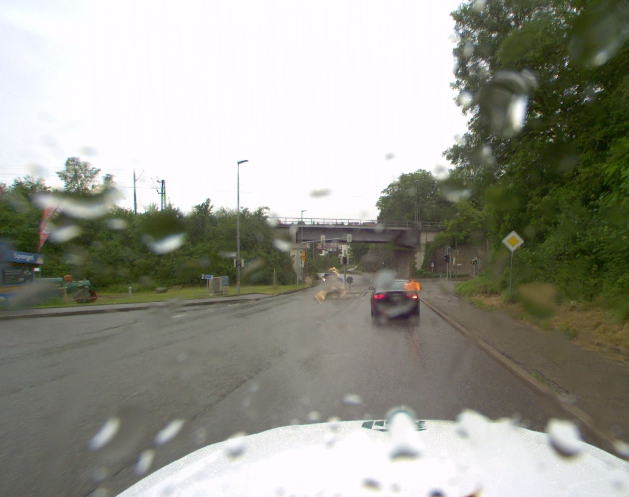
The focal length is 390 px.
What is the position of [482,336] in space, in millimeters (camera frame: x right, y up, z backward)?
(3848, -1985, -8231)

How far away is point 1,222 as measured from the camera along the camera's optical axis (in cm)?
4591

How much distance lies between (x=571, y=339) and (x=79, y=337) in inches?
498

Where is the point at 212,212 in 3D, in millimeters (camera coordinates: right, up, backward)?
(-13209, 4687, -57165)

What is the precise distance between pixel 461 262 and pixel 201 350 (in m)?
54.8

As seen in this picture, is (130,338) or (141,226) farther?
(141,226)

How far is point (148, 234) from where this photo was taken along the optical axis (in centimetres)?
4761

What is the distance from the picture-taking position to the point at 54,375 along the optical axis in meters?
7.00

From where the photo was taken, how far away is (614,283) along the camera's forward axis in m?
7.69

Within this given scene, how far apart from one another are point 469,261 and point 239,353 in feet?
180

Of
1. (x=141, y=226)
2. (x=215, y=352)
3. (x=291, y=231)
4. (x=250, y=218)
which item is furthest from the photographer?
(x=291, y=231)

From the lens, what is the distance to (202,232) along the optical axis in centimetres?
5282

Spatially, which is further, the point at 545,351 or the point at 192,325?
the point at 192,325

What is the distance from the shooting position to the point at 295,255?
62.1 m

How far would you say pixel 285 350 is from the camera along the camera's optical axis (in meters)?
8.23

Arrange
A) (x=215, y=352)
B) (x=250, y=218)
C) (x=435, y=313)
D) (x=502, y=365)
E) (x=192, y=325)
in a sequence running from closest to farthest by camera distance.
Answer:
1. (x=502, y=365)
2. (x=215, y=352)
3. (x=192, y=325)
4. (x=435, y=313)
5. (x=250, y=218)

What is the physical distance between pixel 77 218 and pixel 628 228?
188ft

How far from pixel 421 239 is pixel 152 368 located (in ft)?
194

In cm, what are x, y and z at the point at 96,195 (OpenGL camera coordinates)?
(-3706, 895, -7804)

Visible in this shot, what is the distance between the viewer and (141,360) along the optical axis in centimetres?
786

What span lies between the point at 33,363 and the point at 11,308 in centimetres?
1352

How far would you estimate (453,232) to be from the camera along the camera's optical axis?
189 ft
